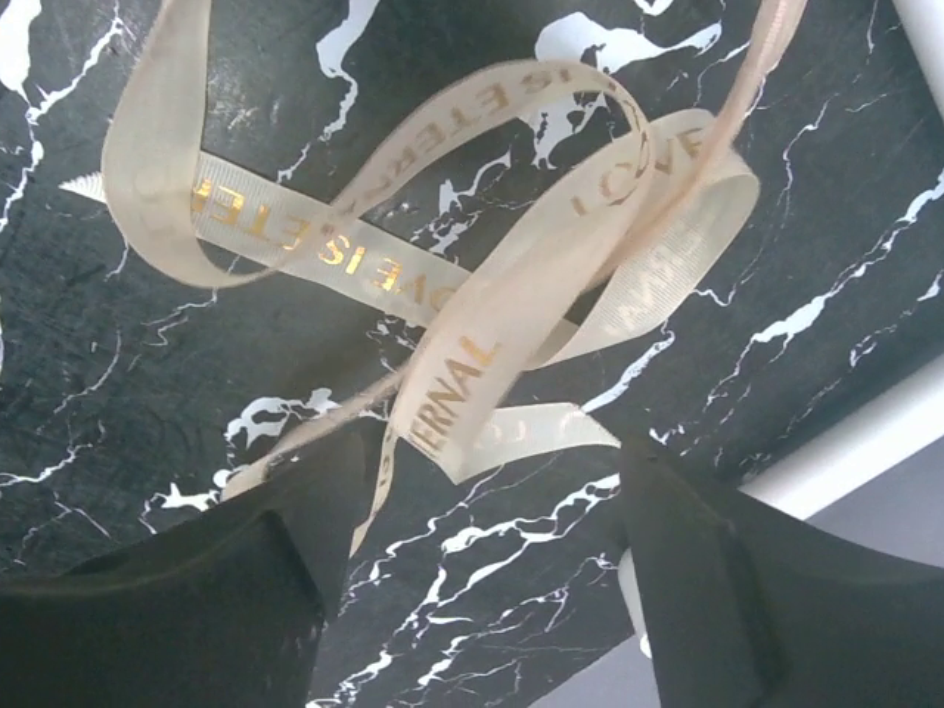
**Question:** Give the horizontal offset in the image from the fingertips to the beige ribbon at (633, 224). Give it in cm.
**Answer:** Seen from the wrist camera, the beige ribbon at (633, 224) is offset from the fingertips by 4.0 cm to the right.

**Question:** Give the along-axis distance from the fingertip plane to the beige ribbon at (633, 224). Give it in cm.
**Answer:** Along the gripper's pointing direction, the beige ribbon at (633, 224) lies ahead of the fingertips by 6.1 cm.

